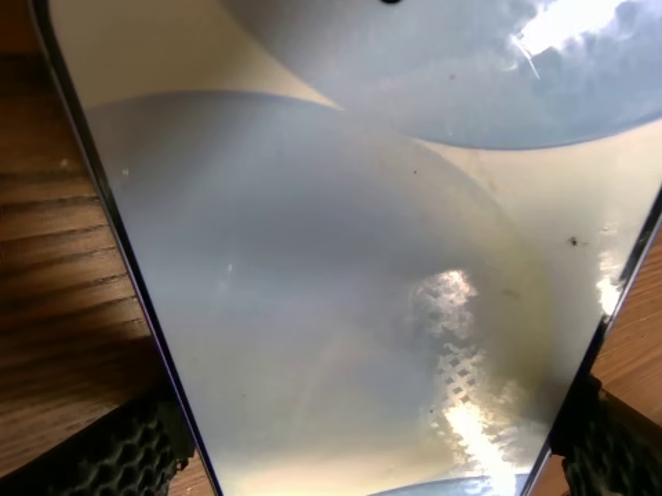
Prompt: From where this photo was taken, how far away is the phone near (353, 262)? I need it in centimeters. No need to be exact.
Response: Maybe 8 centimeters.

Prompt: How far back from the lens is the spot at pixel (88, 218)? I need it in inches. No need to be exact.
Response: That's 3 inches.

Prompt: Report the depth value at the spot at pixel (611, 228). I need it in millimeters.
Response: Maybe 74 millimeters.

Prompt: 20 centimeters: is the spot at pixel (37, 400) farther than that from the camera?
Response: no

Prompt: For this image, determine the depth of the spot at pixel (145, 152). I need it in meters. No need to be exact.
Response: It's roughly 0.07 meters from the lens.

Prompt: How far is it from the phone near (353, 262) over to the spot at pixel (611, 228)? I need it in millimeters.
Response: Approximately 45 millimeters.

